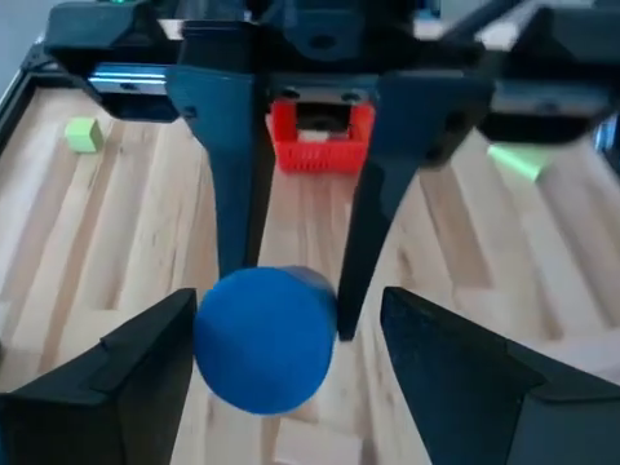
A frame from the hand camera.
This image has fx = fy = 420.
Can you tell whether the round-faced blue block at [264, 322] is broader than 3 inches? no
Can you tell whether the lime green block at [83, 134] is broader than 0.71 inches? yes
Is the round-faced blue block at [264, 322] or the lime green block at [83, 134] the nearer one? the round-faced blue block
